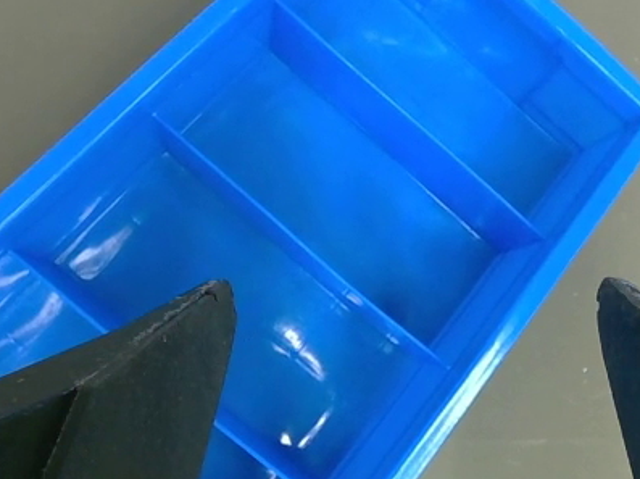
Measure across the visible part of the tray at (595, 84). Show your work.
True span: about 20.0 cm
Edges: (104, 100), (454, 426)
Apparent span = sqrt((454 - 104)^2 + (426 - 100)^2) = 478 px
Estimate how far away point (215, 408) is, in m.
0.137
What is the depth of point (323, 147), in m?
0.360
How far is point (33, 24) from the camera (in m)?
0.335
